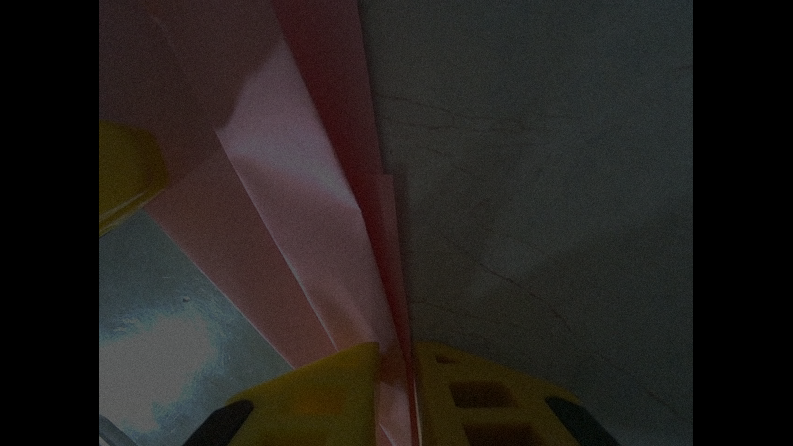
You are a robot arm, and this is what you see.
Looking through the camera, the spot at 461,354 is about 8.1 centimetres away.
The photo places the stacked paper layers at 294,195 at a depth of 9.0 centimetres.
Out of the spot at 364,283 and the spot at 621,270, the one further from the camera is the spot at 364,283.
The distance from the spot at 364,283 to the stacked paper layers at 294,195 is 2.8 centimetres.
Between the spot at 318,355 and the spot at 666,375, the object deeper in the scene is the spot at 318,355.
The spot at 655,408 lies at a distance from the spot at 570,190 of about 4.6 centimetres.
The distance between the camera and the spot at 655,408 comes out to 6.9 centimetres.
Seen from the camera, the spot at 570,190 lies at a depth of 6.5 centimetres.
